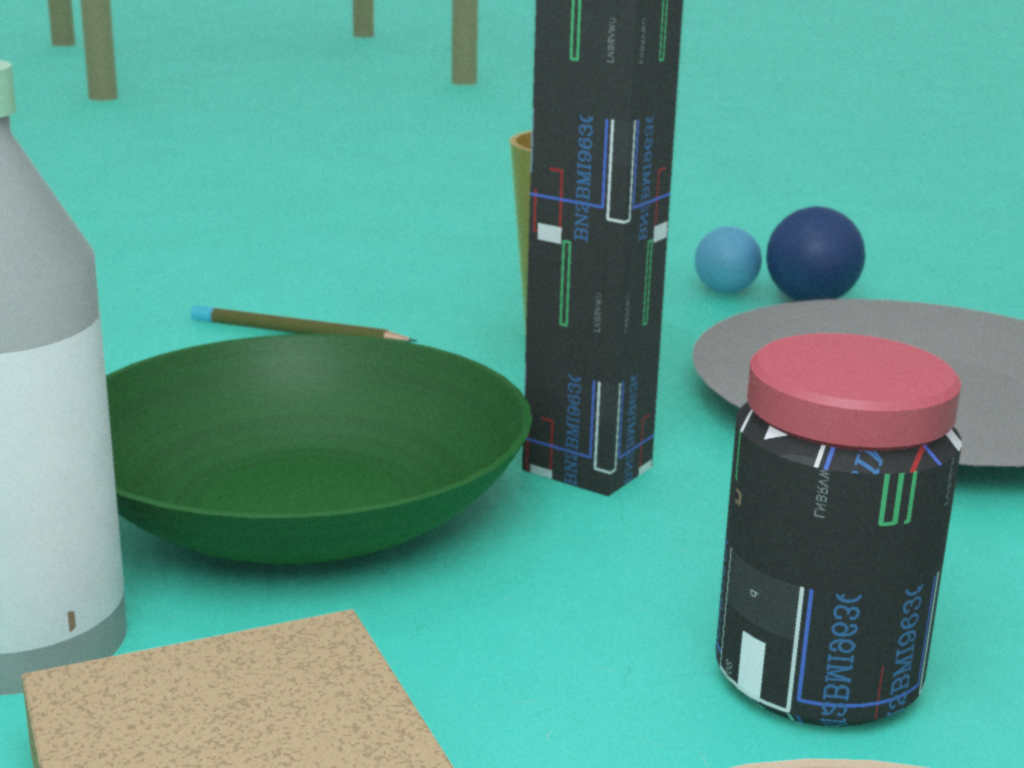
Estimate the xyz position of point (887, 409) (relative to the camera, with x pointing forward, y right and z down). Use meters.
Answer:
(0.387, 0.104, 0.007)

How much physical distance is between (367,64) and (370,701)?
132.3 cm

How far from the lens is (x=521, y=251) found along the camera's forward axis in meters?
0.73

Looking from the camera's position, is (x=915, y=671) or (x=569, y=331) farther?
(x=569, y=331)

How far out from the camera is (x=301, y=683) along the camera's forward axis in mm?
394

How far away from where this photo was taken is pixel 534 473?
0.59 meters

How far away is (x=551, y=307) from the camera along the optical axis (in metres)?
0.56

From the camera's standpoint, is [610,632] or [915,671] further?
[610,632]

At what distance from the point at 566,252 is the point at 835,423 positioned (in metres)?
0.18

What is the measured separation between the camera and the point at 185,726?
1.226 ft

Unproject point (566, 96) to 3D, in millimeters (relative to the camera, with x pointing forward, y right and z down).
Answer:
(528, 21, -109)

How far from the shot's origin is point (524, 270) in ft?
2.40

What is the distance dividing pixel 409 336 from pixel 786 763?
1.461 ft

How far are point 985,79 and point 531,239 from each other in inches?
48.79

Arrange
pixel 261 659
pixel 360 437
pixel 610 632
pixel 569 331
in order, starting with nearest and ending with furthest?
pixel 261 659 < pixel 610 632 < pixel 569 331 < pixel 360 437

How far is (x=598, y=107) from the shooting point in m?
0.52

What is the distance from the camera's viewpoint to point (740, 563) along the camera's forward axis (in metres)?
0.42
